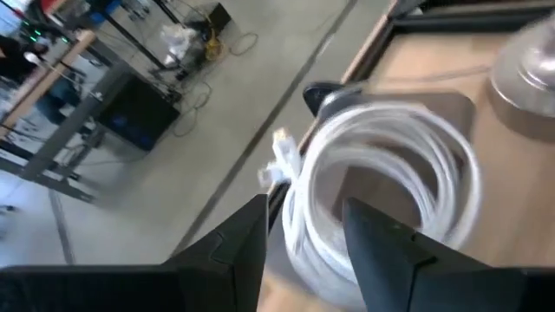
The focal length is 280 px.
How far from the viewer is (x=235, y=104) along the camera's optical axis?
2.131 metres

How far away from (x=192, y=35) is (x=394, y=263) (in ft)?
10.198

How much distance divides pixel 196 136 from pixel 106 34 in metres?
1.642

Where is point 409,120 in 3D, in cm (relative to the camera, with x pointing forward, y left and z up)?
(22.5, -10.5, 3.1)

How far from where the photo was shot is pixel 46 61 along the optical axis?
2090 mm

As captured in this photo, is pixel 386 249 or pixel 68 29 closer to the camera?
pixel 386 249

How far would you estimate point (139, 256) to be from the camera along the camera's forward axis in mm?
1797

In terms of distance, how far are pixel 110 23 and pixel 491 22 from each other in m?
3.003

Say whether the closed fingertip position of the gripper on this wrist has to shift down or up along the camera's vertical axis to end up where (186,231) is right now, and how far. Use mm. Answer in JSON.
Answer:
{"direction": "down", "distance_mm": 423}

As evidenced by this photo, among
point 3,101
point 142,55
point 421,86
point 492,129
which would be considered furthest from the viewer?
point 142,55

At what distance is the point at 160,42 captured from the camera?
10.142 feet

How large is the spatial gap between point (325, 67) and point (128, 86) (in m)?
1.494

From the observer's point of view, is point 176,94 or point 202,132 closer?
point 202,132

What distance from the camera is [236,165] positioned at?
69.66 inches

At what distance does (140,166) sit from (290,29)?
170.6 cm

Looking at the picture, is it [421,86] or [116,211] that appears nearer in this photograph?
[421,86]

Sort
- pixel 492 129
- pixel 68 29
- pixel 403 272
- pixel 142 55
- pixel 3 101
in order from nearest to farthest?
pixel 403 272 < pixel 492 129 < pixel 3 101 < pixel 68 29 < pixel 142 55

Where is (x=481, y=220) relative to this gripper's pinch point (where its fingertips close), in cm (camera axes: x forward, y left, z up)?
(14.0, -17.1, -3.7)

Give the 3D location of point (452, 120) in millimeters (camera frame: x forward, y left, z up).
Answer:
(240, -148, 33)

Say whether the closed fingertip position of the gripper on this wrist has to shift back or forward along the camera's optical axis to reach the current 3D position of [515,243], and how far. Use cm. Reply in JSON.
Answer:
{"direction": "forward", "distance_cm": 12.1}

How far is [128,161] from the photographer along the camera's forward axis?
8.258ft

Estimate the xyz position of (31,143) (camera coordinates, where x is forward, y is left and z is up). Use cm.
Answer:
(242.2, 216.5, 13.3)

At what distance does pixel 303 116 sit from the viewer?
1693mm

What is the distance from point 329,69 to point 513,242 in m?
1.693

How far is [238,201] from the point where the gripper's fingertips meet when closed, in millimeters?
1533

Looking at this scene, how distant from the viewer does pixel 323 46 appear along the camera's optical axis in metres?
1.945

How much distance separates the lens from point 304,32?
2157mm
